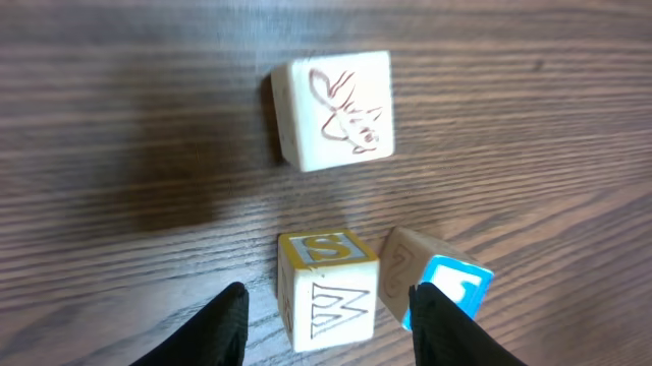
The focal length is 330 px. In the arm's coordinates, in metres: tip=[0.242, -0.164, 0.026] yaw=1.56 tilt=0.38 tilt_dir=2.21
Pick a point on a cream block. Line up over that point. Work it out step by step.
Cream block: at (326, 290)
Spot straight below the gripper: (317, 289)
Gap right in the picture ≈ 0.003 m
Gap up in the picture ≈ -0.001 m
Picture right, in the arm's axes = (cos(yaw), sin(yaw)) = (cos(1.56), sin(1.56)) = (0.011, 1.000)
Picture up, in the arm's axes = (-sin(yaw), cos(yaw)) = (-1.000, 0.011)
Move = gap right × picture right + gap up × picture up = 0.003 × (0.011, 1.000) + (-0.001) × (-1.000, 0.011) = (0.001, 0.003) m
New position = tip + move = (0.242, -0.164) + (0.001, 0.003) = (0.243, -0.161) m
Length of the move = √(0.001² + 0.003²) = 0.003 m
Lined up before the move (within 0.02 m)? 0.003 < 0.02, so yes
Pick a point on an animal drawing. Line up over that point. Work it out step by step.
Animal drawing: at (334, 110)
Spot straight below the gripper: (317, 289)
Gap right in the picture ≈ 0.004 m
Gap up in the picture ≈ 0.053 m
Picture right, in the arm's axes = (cos(yaw), sin(yaw)) = (cos(1.56), sin(1.56)) = (0.011, 1.000)
Picture up, in the arm's axes = (-sin(yaw), cos(yaw)) = (-1.000, 0.011)
Move = gap right × picture right + gap up × picture up = 0.004 × (0.011, 1.000) + 0.053 × (-1.000, 0.011) = (-0.053, 0.005) m
New position = tip + move = (0.242, -0.164) + (-0.053, 0.005) = (0.189, -0.159) m
Length of the move = √((-0.053)² + 0.005²) = 0.053 m
Lined up before the move (within 0.02 m)? 0.053 ≥ 0.02, so no
